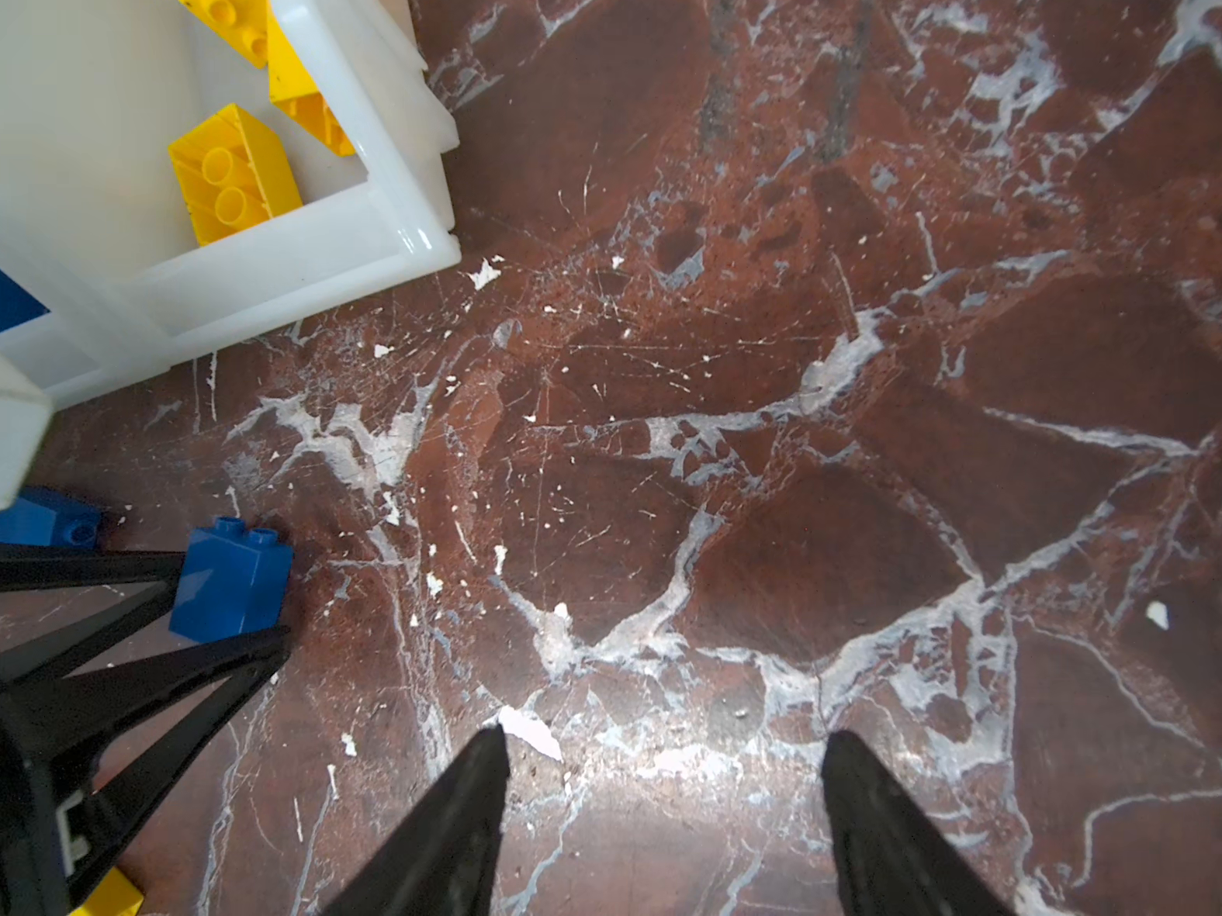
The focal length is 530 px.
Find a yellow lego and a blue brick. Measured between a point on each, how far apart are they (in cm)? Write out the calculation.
Yellow lego: pixel (240, 190), depth ≈ 18.9 cm
Blue brick: pixel (235, 575), depth ≈ 19.6 cm
Gap in the image plane ≈ 13.2 cm
Depth gap = 19.6 - 18.9 = 0.7 cm
Total distance = √(gap in the image plane² + depth gap²) = √(13.2² + 0.7²) = 13.2 cm
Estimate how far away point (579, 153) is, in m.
0.194
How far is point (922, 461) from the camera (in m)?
0.168
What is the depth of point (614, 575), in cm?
18.5
